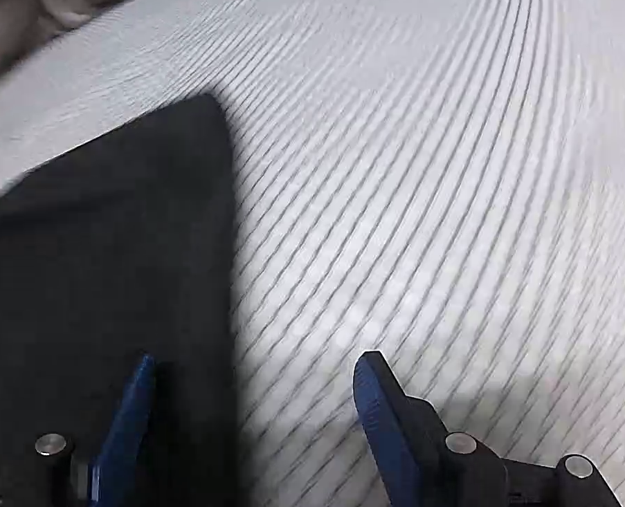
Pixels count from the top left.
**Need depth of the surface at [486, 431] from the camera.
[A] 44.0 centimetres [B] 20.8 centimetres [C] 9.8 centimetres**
C

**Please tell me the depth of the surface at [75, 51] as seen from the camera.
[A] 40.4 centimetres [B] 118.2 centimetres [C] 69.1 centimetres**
A

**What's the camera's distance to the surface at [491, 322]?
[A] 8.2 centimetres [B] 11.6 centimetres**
B

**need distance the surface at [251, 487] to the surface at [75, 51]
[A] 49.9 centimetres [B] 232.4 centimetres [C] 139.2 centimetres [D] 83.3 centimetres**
A

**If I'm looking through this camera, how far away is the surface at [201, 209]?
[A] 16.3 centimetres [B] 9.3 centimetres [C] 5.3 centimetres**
A

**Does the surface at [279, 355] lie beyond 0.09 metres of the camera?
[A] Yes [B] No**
A

